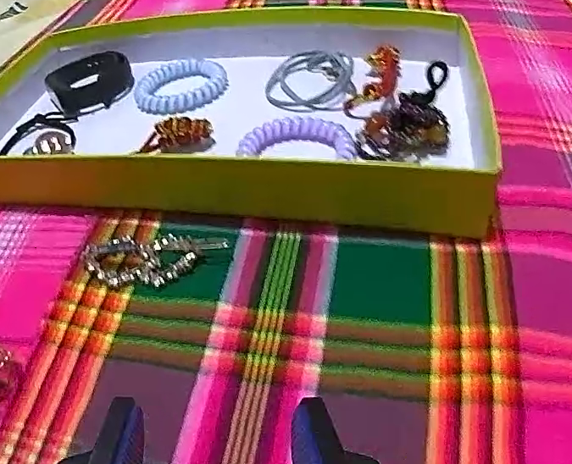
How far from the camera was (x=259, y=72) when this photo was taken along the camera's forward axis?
0.995 ft

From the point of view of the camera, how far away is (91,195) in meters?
0.224

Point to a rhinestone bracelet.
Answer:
(146, 262)

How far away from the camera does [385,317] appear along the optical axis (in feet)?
0.585

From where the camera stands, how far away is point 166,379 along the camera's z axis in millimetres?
166

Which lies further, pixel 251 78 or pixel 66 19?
pixel 66 19

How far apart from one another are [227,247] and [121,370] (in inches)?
2.55

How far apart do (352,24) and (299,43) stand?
0.035 meters

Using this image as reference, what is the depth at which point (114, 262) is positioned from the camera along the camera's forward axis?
0.676 feet

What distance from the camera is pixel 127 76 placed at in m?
0.303

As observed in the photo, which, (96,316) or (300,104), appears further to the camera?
(300,104)

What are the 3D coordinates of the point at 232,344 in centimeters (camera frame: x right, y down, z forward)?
(-1.8, 3.8, 17.5)

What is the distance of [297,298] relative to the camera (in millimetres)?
187

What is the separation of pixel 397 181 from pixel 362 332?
0.055 m

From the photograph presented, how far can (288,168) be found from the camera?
0.190 m

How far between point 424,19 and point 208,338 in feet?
0.731

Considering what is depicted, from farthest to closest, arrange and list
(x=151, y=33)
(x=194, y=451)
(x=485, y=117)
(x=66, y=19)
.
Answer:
(x=66, y=19)
(x=151, y=33)
(x=485, y=117)
(x=194, y=451)

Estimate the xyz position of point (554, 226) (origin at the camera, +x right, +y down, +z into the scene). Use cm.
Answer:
(11.4, -0.5, 20.0)

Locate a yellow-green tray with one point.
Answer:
[218,194]
